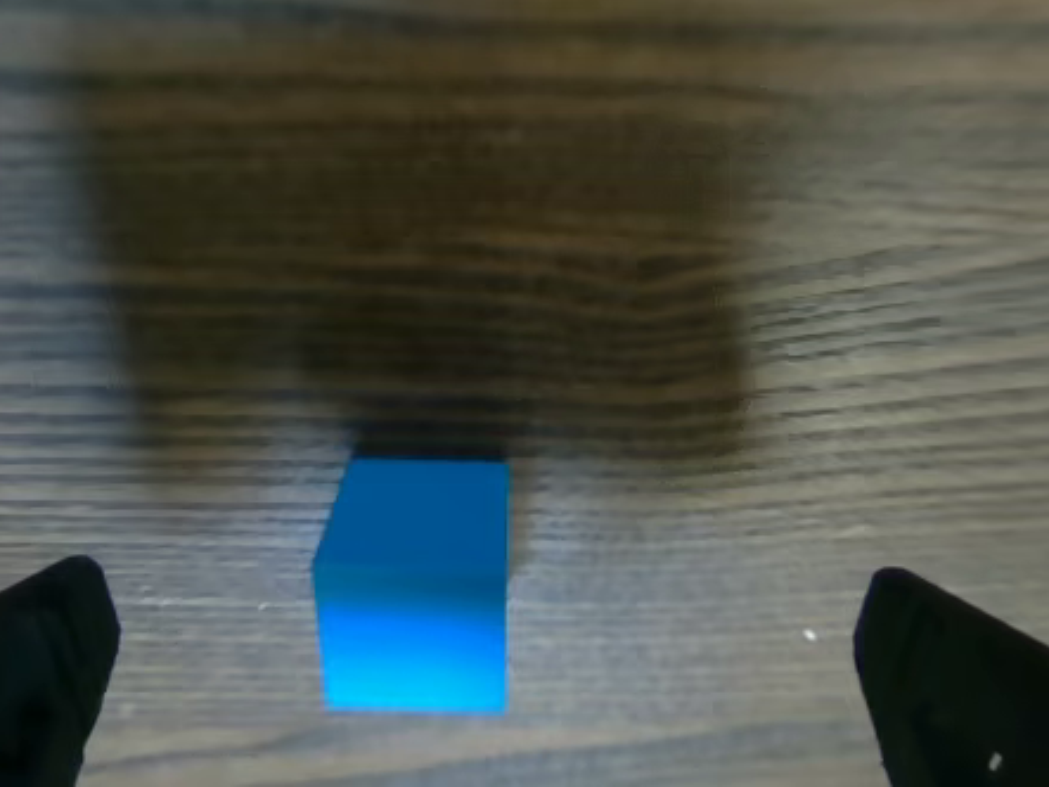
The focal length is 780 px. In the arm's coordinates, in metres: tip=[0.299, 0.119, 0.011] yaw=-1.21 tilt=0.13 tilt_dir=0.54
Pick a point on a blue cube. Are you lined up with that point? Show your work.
Blue cube: pixel (415, 586)
Going straight down, the gripper lands at: (484, 599)
Gap right in the image ~ -0.009 m
Gap up in the image ~ 0.001 m
Image right, in the arm's axes = (cos(yaw), sin(yaw)) = (cos(-1.21), sin(-1.21)) = (0.353, -0.936)
Image up, in the arm's axes = (-sin(yaw), cos(yaw)) = (0.936, 0.353)
Move = gap right * image right + gap up * image up = -0.009 * (0.353, -0.936) + 0.001 * (0.936, 0.353) = (-0.002, 0.009) m
Goal = tip + move = (0.299, 0.119) + (-0.002, 0.009) = (0.297, 0.128) m
Length of the move = sqrt((-0.002)**2 + 0.009**2) = 0.009 m
Lined up (within 0.02 m)? 0.009 < 0.02, so yes
